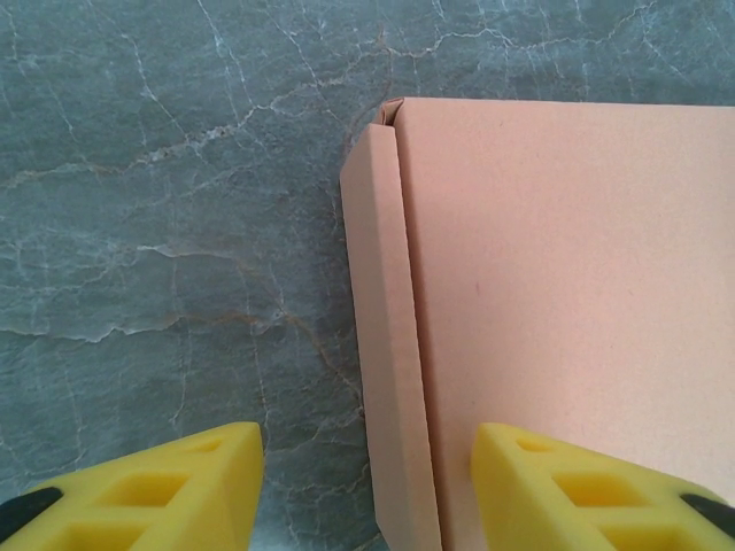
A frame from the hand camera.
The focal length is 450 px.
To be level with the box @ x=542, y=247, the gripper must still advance 0.031 m.
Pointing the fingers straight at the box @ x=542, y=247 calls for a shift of 0.041 m to the right and 0.032 m up.
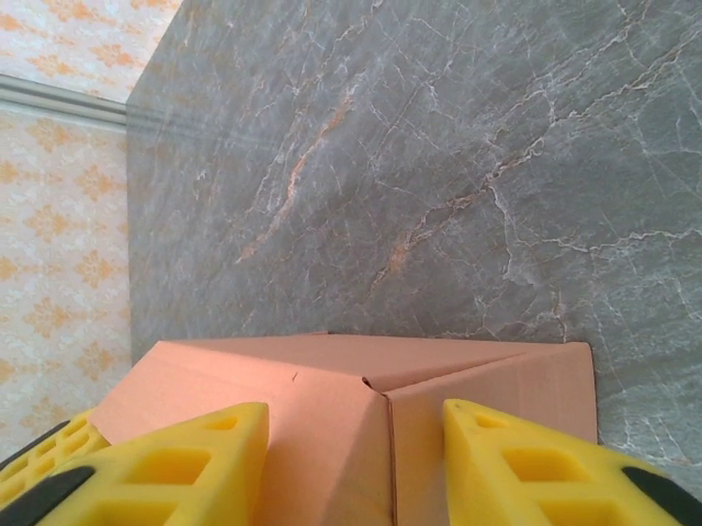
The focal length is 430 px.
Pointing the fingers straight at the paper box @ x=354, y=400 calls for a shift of 0.000 m to the left and 0.011 m up.
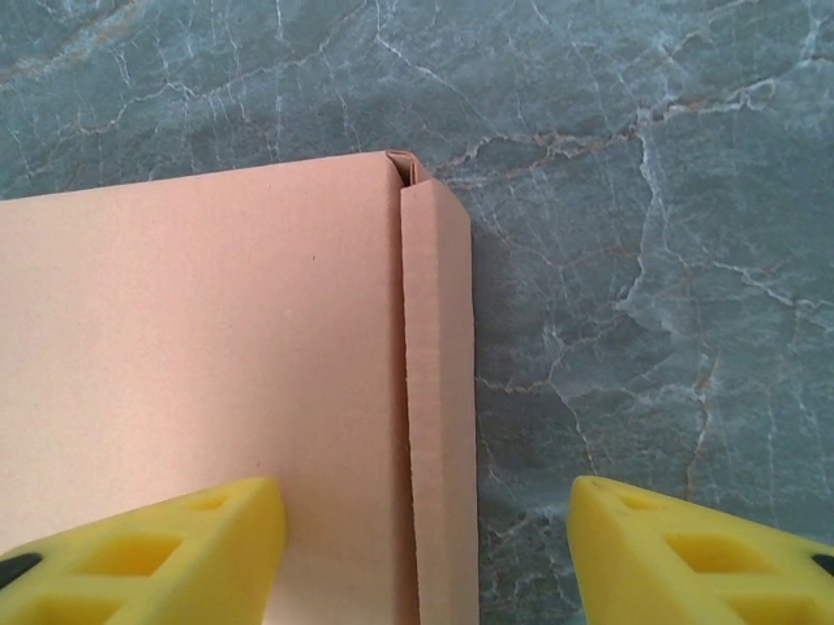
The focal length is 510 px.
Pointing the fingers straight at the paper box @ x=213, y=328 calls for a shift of 0.041 m to the left and 0.025 m up.
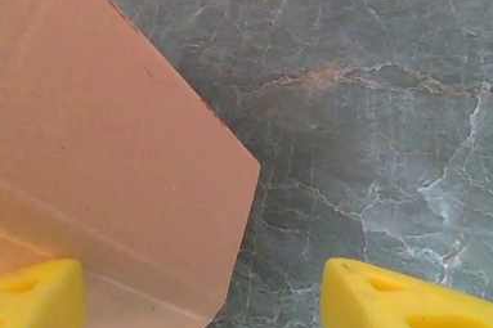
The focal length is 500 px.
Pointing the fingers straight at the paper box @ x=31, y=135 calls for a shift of 0.029 m to the left and 0.028 m up.
